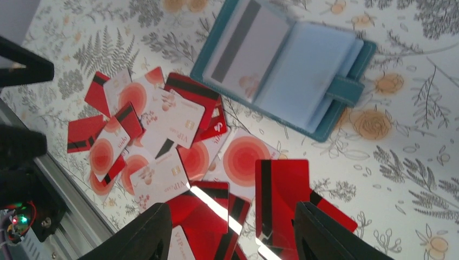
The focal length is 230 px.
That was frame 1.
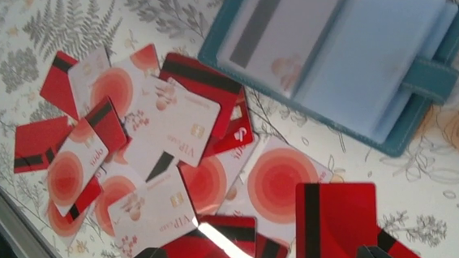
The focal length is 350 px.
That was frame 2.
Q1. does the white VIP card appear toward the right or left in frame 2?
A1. left

